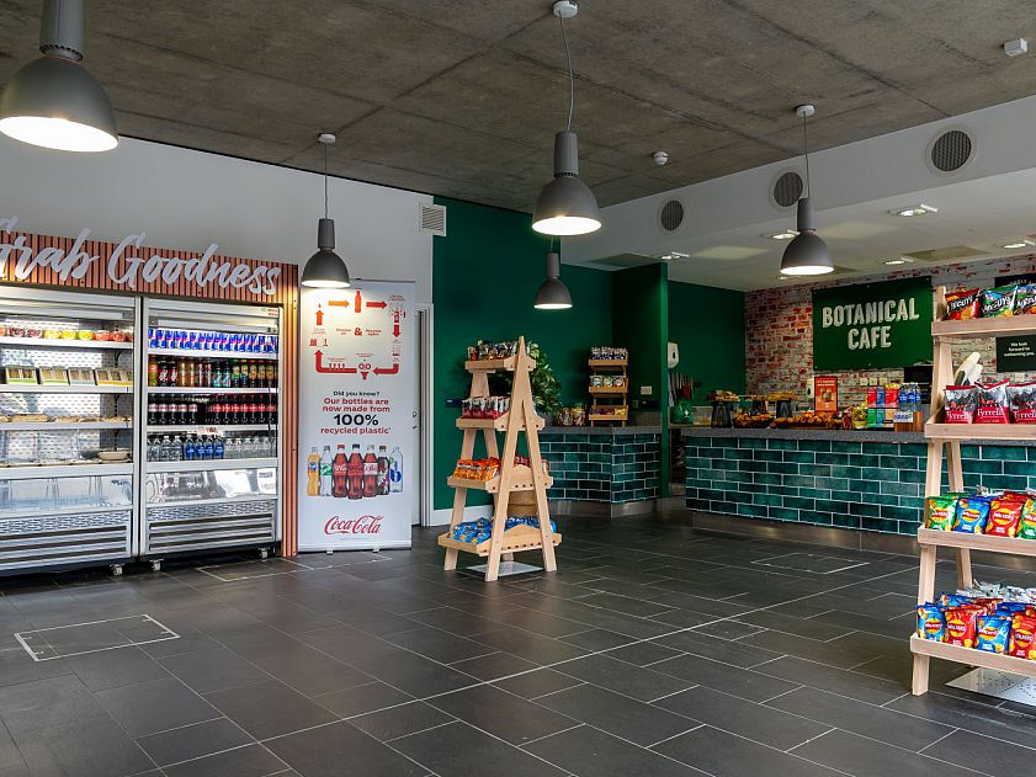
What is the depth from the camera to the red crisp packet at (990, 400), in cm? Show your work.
Edges: (992, 384), (992, 423)
Physical size across the view ≈ 16.1 cm
Size in the image = 423 − 384 = 39 px
Focal length ≈ 820 px
Distance from the camera = focal length × physical size ÷ size in the image = 820 × 16.1 ÷ 39 = 338.5 cm
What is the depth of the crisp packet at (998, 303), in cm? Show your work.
Edges: (980, 301), (1014, 301)
Physical size across the view ≈ 14.1 cm
Size in the image = 1014 − 980 = 34 px
Distance from the camera = focal length × physical size ÷ size in the image = 820 × 14.1 ÷ 34 = 340.1 cm
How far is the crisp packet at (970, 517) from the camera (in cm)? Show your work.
Edges: (975, 495), (969, 533)
Physical size across the view ≈ 15.7 cm
Size in the image = √((975 − 969)² + (533 − 495)²) = 38 px
Distance from the camera = focal length × physical size ÷ size in the image = 820 × 15.7 ÷ 38 = 338.8 cm
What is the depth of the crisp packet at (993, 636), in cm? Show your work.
Edges: (994, 614), (994, 653)
Physical size across the view ≈ 15.4 cm
Size in the image = 653 − 614 = 39 px
Distance from the camera = focal length × physical size ÷ size in the image = 820 × 15.4 ÷ 39 = 323.8 cm
